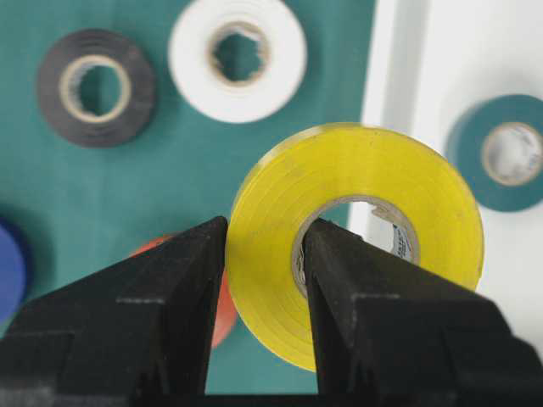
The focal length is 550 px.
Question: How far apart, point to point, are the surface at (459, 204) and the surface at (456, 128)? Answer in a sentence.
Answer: The actual distance between the surface at (459, 204) and the surface at (456, 128) is close to 18.6 cm.

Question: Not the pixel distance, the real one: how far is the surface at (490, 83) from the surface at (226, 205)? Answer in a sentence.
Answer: The distance of the surface at (490, 83) from the surface at (226, 205) is about 17.4 cm.

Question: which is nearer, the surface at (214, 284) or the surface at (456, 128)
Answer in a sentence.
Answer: The surface at (214, 284) and the surface at (456, 128) differ in depth, and the closer of them is the surface at (214, 284).

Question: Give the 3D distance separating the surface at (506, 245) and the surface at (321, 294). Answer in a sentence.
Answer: The distance of the surface at (506, 245) from the surface at (321, 294) is about 25.6 cm.

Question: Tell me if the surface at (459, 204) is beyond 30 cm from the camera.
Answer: No

